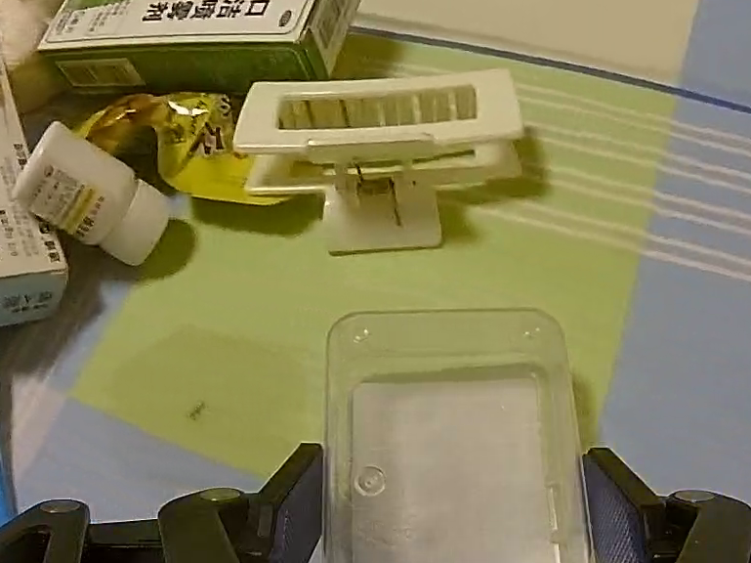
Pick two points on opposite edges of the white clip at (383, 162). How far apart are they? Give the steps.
True size ≈ 8.2 cm
Edges: (251, 170), (516, 155)
Apparent size = √((516 - 251)² + (170 - 155)²) = 265 px
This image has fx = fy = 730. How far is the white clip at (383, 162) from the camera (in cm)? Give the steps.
Depth = focal length × true size / apparent size = 730 × 8.2 / 265 = 22.6 cm
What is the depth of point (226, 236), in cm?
22.8
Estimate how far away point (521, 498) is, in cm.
14.5
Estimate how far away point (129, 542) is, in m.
0.08
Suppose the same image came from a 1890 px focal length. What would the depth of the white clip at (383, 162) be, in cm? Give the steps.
Depth = focal length × true size / apparent size = 1890 × 8.2 / 265 = 58.5 cm
